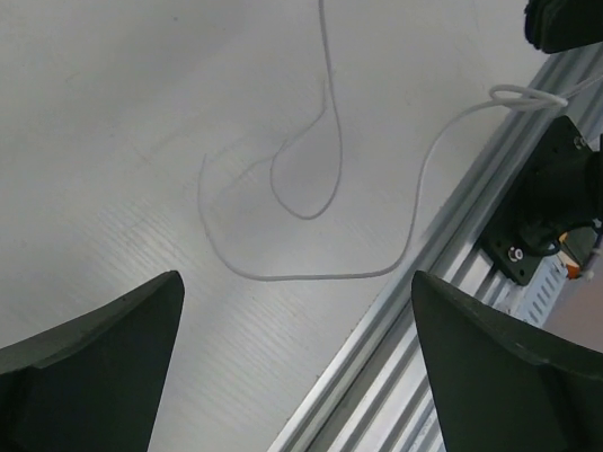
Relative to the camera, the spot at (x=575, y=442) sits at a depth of 6.1 cm.
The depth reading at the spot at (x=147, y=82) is 30.2 cm.
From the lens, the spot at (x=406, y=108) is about 39.6 cm away.
